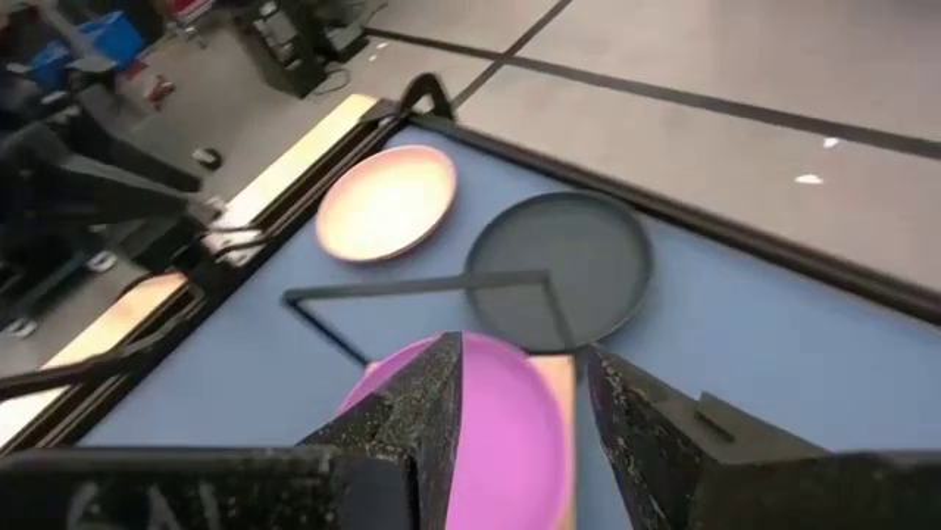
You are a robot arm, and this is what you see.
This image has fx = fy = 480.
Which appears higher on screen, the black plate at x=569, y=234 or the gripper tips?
The black plate at x=569, y=234 is higher in the 2D image.

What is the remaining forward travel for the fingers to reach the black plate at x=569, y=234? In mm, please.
401 millimeters.

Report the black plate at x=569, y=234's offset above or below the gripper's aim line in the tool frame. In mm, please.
You'd move 93 millimeters down.

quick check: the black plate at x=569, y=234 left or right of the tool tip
Looks like right.

